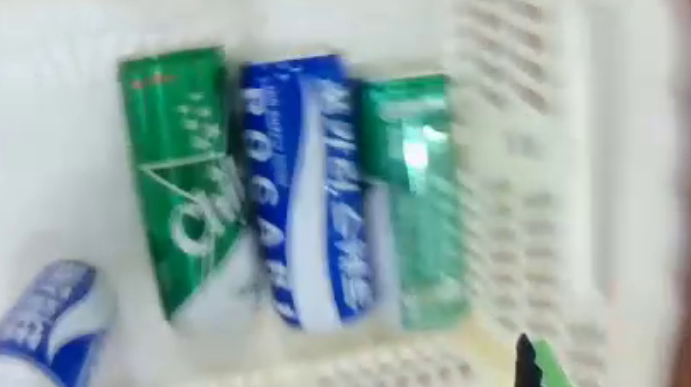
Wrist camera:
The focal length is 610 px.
<question>In this image, is the blue can seen at (x=299, y=104) narrower than 10 cm? Return a boolean.</question>
<answer>true</answer>
<question>What's the real length of the blue can seen at (x=299, y=104), longest dimension? Report lengths in cm.</question>
<answer>approx. 13.1 cm</answer>
<question>the depth at the green drink can seen at (x=405, y=116)? Report lengths in cm.</question>
<answer>approx. 29.8 cm</answer>
<question>What's the distance from my viewpoint to the blue can seen at (x=299, y=104)? Report lengths in cm.</question>
<answer>approx. 26.9 cm</answer>
